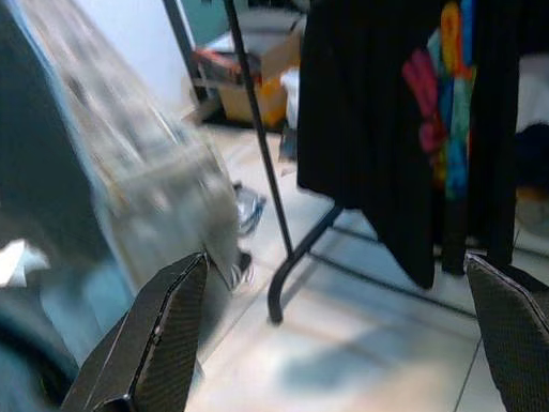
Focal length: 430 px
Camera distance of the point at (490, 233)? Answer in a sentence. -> The range from the camera to the point at (490, 233) is 708 mm.
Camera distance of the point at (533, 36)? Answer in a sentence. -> The range from the camera to the point at (533, 36) is 551 mm.
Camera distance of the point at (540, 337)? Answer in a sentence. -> The range from the camera to the point at (540, 337) is 75 mm.
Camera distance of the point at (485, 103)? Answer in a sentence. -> The range from the camera to the point at (485, 103) is 576 mm.
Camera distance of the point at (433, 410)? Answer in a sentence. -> The range from the camera to the point at (433, 410) is 798 mm.
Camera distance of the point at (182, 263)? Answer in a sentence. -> The range from the camera to the point at (182, 263) is 104 mm.
